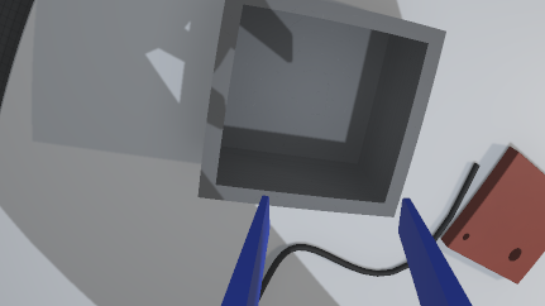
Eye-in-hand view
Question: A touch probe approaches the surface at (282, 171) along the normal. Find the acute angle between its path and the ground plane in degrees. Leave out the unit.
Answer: 0

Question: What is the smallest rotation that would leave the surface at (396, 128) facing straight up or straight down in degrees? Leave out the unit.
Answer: 90

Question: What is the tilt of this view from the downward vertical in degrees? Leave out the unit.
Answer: 22

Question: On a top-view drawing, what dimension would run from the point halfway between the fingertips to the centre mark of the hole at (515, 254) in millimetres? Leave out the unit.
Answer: 218

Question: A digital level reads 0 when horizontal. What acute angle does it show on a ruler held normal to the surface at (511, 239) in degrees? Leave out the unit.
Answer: 90

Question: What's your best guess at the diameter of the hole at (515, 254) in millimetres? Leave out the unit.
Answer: 13

